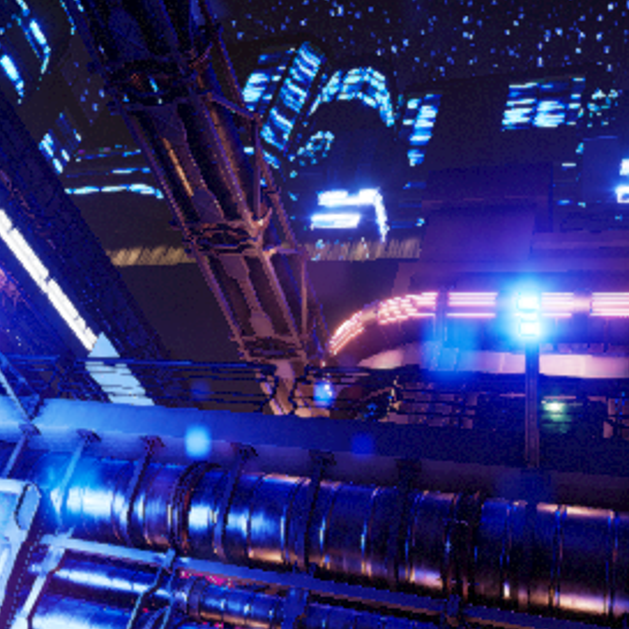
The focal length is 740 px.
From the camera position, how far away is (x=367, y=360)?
2067 cm

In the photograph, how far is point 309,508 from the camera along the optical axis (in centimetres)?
1190

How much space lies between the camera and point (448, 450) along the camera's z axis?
11.8m

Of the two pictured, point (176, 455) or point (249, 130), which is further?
point (249, 130)

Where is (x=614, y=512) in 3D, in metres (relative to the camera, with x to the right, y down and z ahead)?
(4.45, 3.04, 11.02)

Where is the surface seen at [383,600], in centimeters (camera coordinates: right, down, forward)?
(107, 453, 1112)

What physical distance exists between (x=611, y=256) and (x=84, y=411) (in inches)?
647

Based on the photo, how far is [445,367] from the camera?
62.8ft

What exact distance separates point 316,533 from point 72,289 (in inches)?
2200

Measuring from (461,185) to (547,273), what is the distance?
5.18m

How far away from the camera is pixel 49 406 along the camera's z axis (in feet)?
49.0

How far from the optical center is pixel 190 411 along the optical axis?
1384cm

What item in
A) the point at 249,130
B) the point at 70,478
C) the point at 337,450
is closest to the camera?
the point at 337,450

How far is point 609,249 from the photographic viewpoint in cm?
2340

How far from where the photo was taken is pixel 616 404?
1784 cm

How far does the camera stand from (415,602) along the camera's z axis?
10976mm

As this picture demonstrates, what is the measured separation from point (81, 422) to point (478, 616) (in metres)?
8.37

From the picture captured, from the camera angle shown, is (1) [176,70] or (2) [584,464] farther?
(1) [176,70]

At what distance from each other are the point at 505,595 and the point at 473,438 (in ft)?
8.09

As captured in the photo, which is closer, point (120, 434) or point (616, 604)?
point (616, 604)

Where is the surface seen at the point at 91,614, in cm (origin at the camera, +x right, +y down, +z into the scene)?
(-409, 550, 1259)

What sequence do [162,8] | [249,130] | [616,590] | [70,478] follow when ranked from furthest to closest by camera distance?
1. [249,130]
2. [162,8]
3. [70,478]
4. [616,590]

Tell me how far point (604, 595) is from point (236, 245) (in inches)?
582
